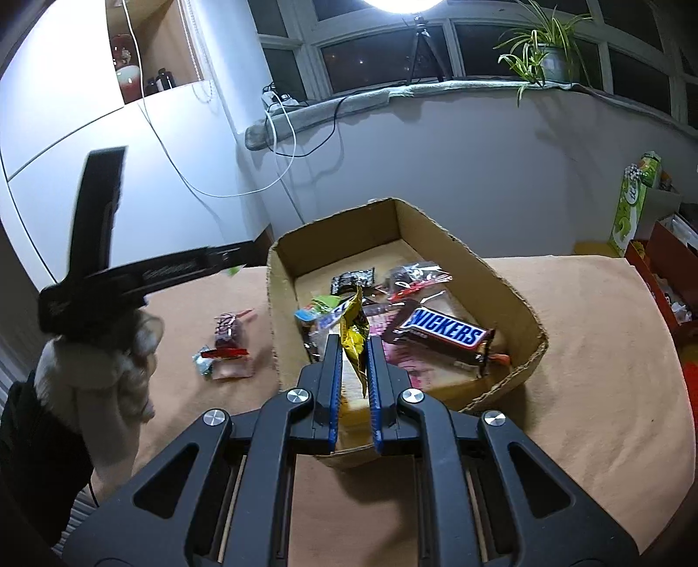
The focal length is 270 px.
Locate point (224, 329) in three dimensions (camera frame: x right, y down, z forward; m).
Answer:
(-0.135, 0.058, 0.261)

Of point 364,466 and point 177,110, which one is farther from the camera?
point 177,110

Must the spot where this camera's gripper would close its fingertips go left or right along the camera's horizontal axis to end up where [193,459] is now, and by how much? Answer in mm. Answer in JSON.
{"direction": "left", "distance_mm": 45}

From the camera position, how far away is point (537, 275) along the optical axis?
0.248 metres

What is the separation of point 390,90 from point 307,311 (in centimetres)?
53.2

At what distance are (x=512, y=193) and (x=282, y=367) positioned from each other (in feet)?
2.188

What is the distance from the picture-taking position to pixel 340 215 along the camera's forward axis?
1.065 ft

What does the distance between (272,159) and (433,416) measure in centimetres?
77.7

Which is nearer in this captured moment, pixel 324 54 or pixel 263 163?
pixel 263 163

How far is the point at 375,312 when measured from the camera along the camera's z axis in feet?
0.679

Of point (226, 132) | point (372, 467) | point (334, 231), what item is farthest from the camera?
point (226, 132)

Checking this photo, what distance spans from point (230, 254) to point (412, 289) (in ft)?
0.476

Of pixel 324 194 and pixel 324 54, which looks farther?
pixel 324 54

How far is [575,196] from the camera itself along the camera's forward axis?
510 mm

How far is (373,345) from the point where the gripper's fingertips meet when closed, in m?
0.021

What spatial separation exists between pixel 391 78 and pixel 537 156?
0.948m

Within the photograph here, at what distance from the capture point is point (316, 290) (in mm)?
313

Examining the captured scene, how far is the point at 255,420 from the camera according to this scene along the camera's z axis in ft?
0.234

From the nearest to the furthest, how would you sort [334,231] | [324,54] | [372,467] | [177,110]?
1. [372,467]
2. [334,231]
3. [177,110]
4. [324,54]

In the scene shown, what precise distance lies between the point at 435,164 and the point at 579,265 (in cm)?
45.0

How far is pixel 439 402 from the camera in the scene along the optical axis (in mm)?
75

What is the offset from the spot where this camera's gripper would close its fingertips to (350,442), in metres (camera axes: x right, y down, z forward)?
(-0.001, 0.085, 0.039)

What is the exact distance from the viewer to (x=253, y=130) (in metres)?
0.644

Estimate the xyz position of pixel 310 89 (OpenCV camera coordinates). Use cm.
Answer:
(-20.7, -95.0, 112.4)

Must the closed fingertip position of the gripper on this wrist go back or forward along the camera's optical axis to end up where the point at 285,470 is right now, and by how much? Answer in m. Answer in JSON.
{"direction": "back", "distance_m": 0.078}

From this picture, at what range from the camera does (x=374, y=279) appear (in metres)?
0.303

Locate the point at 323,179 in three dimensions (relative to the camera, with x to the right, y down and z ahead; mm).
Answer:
(-75, -264, 708)
